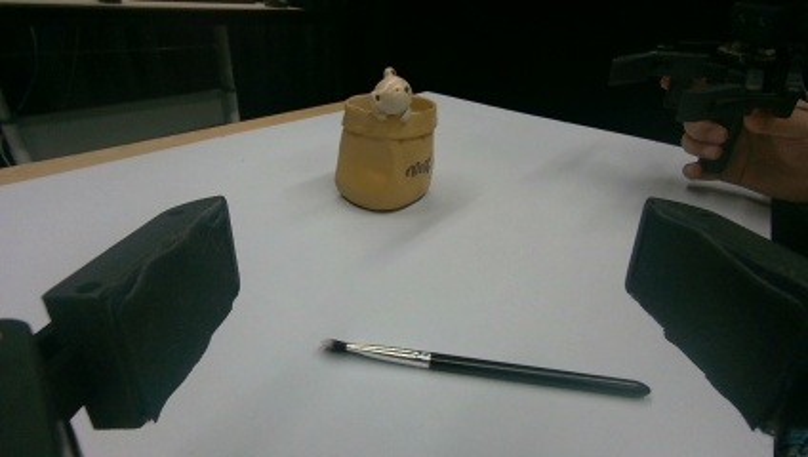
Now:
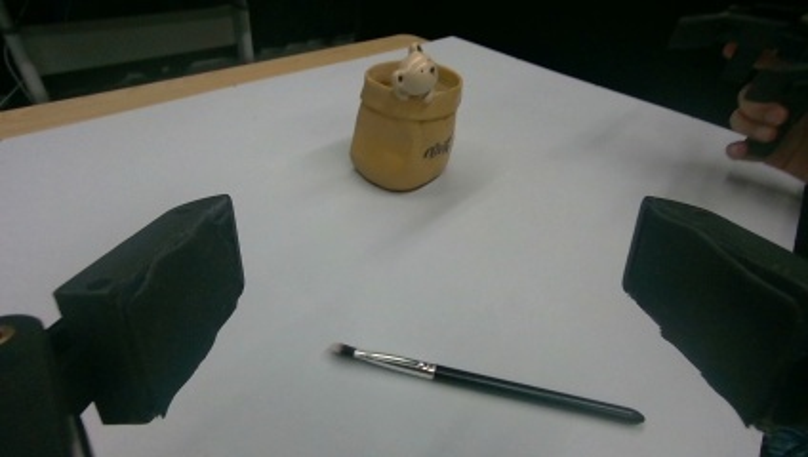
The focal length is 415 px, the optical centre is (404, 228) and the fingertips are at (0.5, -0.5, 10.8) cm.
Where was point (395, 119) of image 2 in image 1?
[375, 139]
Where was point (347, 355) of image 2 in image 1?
[340, 349]
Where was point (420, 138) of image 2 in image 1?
[400, 156]
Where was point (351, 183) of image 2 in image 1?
[338, 207]
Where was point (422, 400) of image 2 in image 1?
[419, 387]
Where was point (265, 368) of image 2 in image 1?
[258, 367]
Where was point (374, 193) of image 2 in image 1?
[360, 214]
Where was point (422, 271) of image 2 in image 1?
[411, 275]
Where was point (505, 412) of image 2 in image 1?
[506, 393]
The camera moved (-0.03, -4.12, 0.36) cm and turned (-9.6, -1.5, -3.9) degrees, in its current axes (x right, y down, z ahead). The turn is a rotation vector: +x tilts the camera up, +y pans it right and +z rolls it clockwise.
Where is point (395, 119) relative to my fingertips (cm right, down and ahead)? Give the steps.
Same point in image 1: (375, 139)
Lens distortion: small
Corrected for the turn = (375, 139) rotated by (9.6, 1.5, 3.9) degrees = (394, 62)
Parallax in y = 62 − 119 = -57 px
Pixels from centre = 62 − 228 = -166 px
Depth = (focal length × move down − pixels from centre × move ahead) ÷ parallax = (415 × (-4.12) − (-166) × 0.36) ÷ (-57) = (-1709.8 − (-59.76)) ÷ (-57) = -1650.04 ÷ (-57) = 28.9 cm
Right of the camera = (x − centre x) × depth ÷ focal length = (395 − 404) × 28.9 ÷ 415 = -0.6 cm
Down from the camera = (y − centre y) × depth ÷ focal length = (119 − 228) × 28.9 ÷ 415 = -7.6 cm
From the fingertips = (right, down, depth) − fingertips = (-0.6, -7.6, 28.9) − (0.5, -0.5, 10.8) = (-1.1, -7.1, 18.1) cm
Between the fingers? no
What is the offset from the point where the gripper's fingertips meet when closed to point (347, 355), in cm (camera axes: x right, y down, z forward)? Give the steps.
Same point in image 1: (340, 349)
Lens distortion: small
Corrected for the turn = (340, 349) rotated by (9.6, 1.5, 3.9) degrees = (348, 272)
Parallax in y = 272 − 355 = -83 px
Pixels from centre = 272 − 228 = 44 px
Depth = (focal length × move down − pixels from centre × move ahead) ÷ parallax = (415 × (-4.12) − 44 × 0.36) ÷ (-83) = (-1709.8 − 15.84) ÷ (-83) = -1725.64 ÷ (-83) = 20.8 cm
Right of the camera = (x − centre x) × depth ÷ focal length = (347 − 404) × 20.8 ÷ 415 = -2.9 cm
Down from the camera = (y − centre y) × depth ÷ focal length = (355 − 228) × 20.8 ÷ 415 = 6.4 cm
From the fingertips = (right, down, depth) − fingertips = (-2.9, 6.4, 20.8) − (0.5, -0.5, 10.8) = (-3.4, 6.9, 10.0) cm
Between the fingers? no
